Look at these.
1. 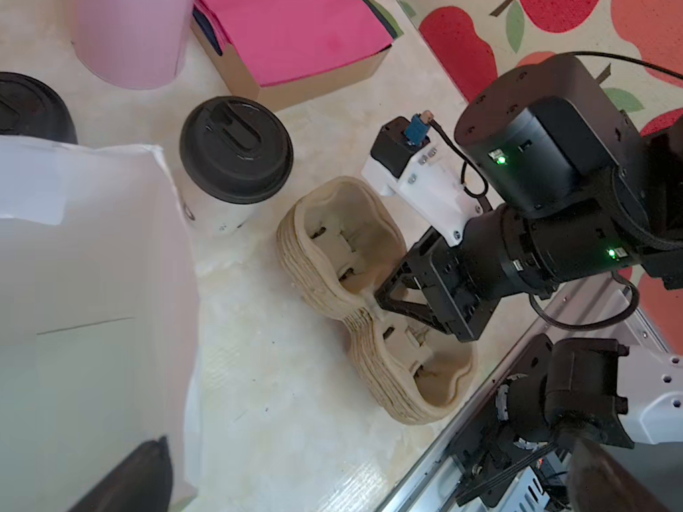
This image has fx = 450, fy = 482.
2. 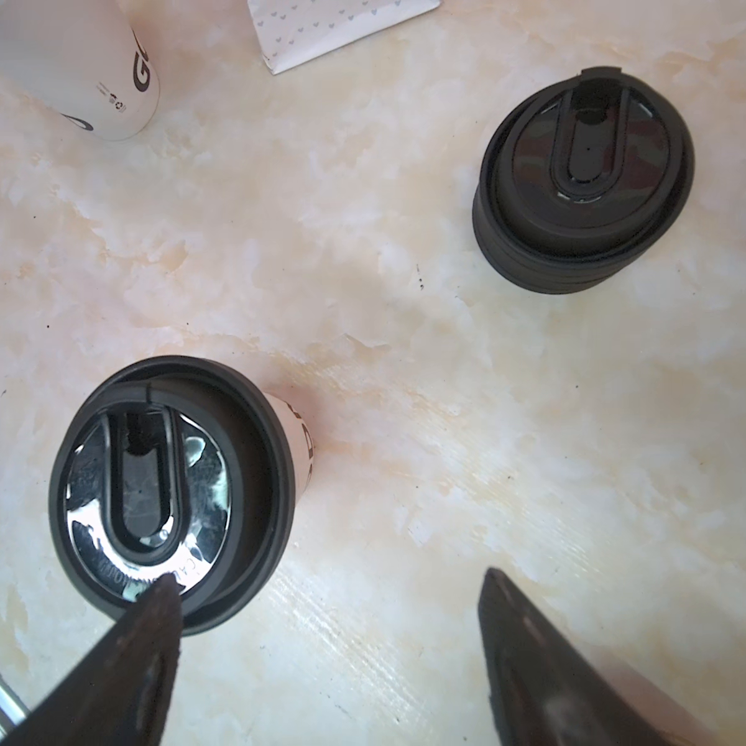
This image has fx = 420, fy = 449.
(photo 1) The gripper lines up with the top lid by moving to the left.
